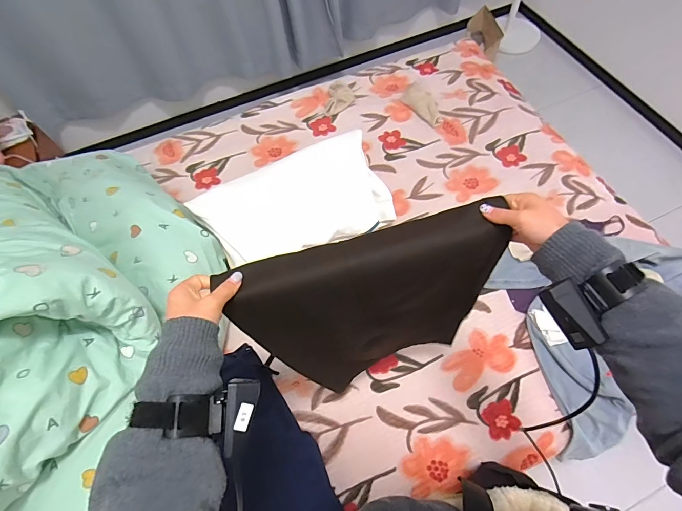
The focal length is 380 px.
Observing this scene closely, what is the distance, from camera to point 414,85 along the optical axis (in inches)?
56.73

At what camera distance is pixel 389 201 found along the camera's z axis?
3.652ft

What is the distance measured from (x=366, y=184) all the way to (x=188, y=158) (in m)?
0.708

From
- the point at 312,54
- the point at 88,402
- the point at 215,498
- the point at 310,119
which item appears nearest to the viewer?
the point at 215,498

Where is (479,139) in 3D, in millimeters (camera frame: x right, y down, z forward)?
(499, -412, 1343)

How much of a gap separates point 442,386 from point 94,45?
1.870 meters

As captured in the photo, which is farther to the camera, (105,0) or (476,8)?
(476,8)

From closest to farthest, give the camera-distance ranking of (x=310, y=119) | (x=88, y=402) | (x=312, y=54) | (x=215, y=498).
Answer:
(x=215, y=498), (x=88, y=402), (x=310, y=119), (x=312, y=54)

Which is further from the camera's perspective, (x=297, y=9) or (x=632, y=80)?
(x=632, y=80)

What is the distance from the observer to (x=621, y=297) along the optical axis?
1.137 ft

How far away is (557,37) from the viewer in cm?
205.2

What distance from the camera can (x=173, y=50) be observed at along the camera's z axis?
66.91 inches

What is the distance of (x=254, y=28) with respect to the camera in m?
1.665

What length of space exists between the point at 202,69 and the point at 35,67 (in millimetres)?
637

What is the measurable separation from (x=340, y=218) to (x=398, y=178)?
325 mm

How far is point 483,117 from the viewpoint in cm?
135.2

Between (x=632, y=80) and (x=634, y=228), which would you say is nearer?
(x=634, y=228)

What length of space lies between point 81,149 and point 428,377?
192.0 cm

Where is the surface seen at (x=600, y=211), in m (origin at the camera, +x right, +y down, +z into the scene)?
(0.824, -0.137, 1.150)

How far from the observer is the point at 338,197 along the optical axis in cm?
110.9

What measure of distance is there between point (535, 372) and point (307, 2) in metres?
1.679

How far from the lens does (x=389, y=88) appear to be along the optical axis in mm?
1517

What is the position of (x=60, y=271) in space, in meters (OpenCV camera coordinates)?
(-0.511, 0.031, 0.726)
